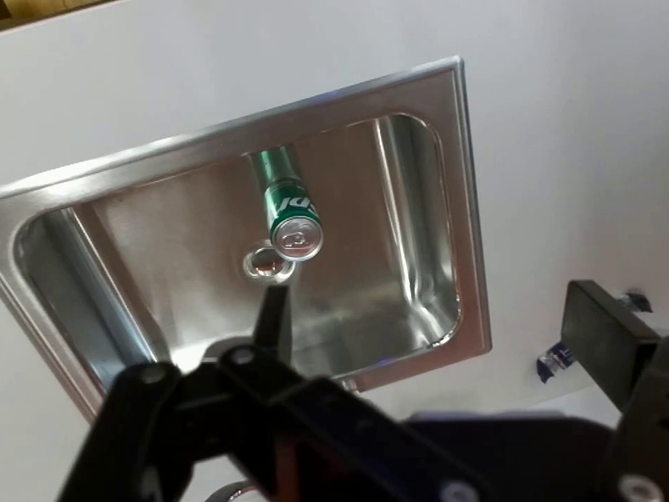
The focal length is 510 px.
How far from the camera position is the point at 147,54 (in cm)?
41.6

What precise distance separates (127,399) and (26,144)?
0.415 m

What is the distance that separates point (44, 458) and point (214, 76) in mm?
487

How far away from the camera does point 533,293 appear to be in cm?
61.7

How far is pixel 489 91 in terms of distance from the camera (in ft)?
1.599

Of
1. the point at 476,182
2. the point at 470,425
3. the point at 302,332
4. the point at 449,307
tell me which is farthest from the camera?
the point at 302,332

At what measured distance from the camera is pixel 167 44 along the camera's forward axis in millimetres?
415

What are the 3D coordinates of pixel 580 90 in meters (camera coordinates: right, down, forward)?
(0.244, -0.159, 0.504)

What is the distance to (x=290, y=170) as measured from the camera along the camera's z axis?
587 millimetres

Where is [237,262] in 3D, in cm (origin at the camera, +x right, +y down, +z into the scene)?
(-12.1, 1.4, 63.3)

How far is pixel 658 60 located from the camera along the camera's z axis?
1.652ft

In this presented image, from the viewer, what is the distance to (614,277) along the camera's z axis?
2.065 ft

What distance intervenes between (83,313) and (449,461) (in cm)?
56.5

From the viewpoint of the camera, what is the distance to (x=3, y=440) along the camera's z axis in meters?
0.573

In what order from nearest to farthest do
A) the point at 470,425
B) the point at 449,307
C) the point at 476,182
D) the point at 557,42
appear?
the point at 470,425 → the point at 557,42 → the point at 476,182 → the point at 449,307

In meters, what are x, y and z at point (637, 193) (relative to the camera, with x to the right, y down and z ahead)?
(0.342, -0.065, 0.576)

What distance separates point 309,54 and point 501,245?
0.983ft

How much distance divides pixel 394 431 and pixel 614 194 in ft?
1.914

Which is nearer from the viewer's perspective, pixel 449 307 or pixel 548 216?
pixel 548 216

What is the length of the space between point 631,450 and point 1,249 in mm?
519

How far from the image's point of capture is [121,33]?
1.328 feet

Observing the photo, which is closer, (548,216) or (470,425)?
(470,425)

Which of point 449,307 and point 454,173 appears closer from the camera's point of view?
point 454,173
